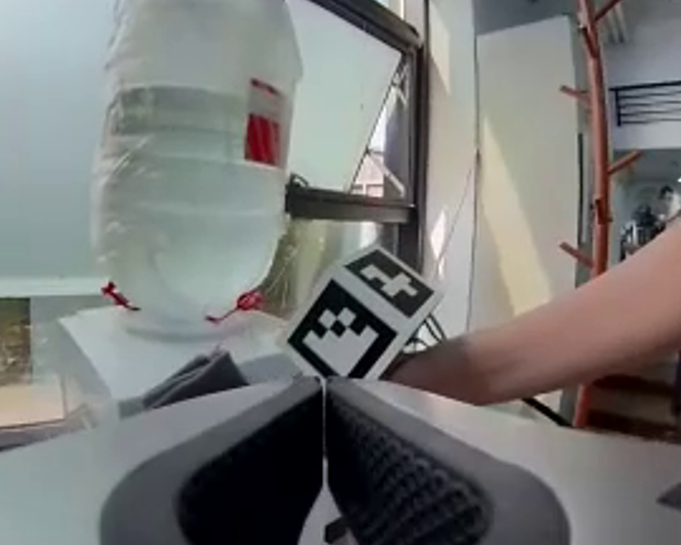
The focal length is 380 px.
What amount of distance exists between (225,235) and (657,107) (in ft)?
25.052

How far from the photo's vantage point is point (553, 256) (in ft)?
4.592

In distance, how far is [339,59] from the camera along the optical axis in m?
1.334

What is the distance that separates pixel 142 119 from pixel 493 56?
1569 millimetres

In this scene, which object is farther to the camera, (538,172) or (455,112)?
(455,112)

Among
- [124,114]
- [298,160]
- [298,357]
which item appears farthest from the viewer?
[298,160]

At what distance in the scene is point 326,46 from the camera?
4.187ft

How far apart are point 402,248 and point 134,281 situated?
59.35 inches

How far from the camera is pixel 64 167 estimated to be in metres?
0.770

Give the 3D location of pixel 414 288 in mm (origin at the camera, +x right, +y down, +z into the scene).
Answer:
(49, 12, 255)

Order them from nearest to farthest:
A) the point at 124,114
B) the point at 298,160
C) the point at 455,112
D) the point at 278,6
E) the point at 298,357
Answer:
1. the point at 298,357
2. the point at 124,114
3. the point at 278,6
4. the point at 298,160
5. the point at 455,112

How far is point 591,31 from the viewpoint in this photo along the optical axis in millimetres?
708

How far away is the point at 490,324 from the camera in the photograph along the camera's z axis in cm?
161.0

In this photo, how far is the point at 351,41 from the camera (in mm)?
1369

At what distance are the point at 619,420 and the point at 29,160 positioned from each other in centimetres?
259.2

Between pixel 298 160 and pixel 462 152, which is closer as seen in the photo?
pixel 298 160

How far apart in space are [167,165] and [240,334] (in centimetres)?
24.1

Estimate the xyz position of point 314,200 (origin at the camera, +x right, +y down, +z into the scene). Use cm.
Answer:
(-9.3, -25.2, 132.7)

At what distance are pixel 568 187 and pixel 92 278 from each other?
1604 millimetres

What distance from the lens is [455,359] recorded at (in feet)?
0.875

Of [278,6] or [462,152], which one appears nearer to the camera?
[278,6]

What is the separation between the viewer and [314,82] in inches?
49.91

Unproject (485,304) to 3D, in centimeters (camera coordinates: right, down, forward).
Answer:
(61.9, 14.7, 161.6)
